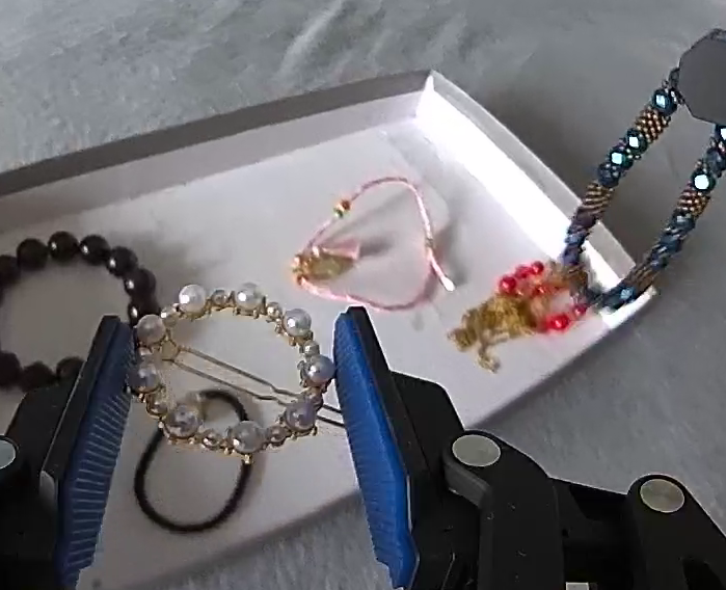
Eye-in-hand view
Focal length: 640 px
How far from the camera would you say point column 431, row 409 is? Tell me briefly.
Estimated at 3.9 in.
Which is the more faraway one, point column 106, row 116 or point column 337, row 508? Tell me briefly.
Point column 106, row 116 sits farther back.
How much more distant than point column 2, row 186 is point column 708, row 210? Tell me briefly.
That's about 6.0 in.
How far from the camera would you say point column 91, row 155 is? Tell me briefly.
Estimated at 10.9 in.
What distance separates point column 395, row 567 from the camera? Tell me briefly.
The depth is 3.2 in.
